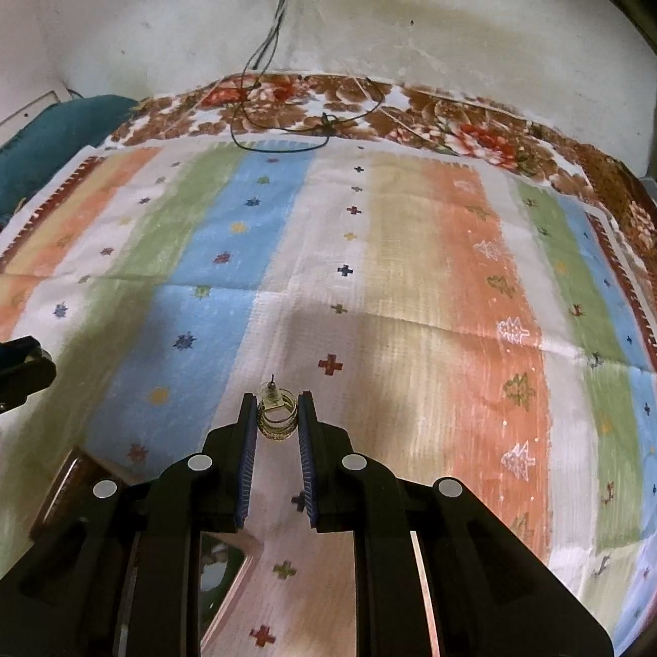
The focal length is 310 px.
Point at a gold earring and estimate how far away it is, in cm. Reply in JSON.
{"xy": [277, 417], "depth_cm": 11.7}
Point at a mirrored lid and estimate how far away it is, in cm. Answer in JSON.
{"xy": [228, 566], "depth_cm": 13.1}
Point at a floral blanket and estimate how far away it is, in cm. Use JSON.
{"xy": [475, 137], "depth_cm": 49.8}
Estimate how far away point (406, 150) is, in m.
0.493
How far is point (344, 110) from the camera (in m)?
0.579
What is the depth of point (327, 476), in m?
0.077
